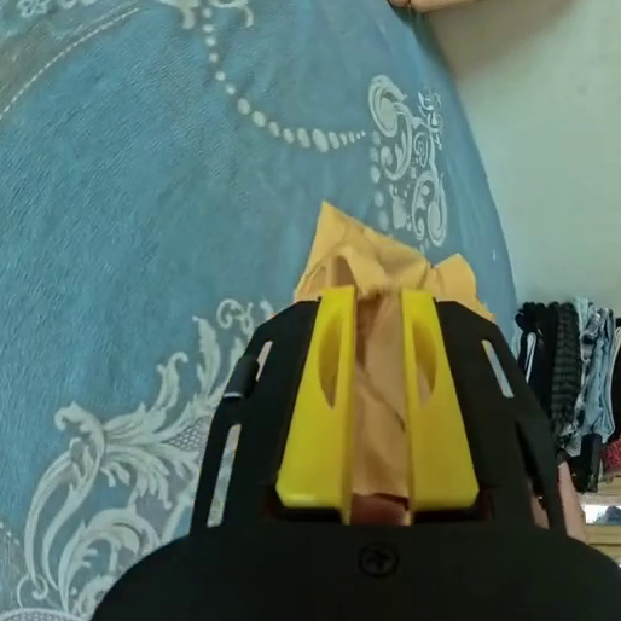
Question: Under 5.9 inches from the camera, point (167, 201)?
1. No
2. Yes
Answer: 1

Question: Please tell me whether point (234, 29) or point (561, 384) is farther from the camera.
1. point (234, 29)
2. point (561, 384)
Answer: 2

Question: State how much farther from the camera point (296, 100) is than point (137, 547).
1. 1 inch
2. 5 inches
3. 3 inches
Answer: 2

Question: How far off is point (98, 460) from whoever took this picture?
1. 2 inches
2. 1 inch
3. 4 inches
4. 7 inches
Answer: 4

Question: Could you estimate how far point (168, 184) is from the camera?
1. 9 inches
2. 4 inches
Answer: 1

